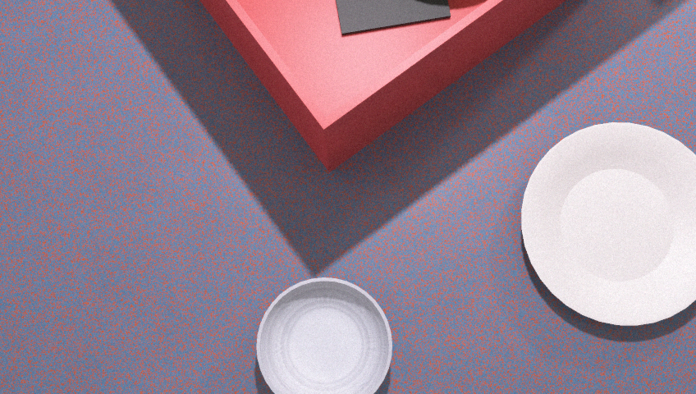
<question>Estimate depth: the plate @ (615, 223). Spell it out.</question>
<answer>Seventy-six centimetres.</answer>
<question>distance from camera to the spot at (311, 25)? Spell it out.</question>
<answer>Eighty centimetres.</answer>
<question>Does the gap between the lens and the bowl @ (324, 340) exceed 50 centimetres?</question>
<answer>Yes.</answer>
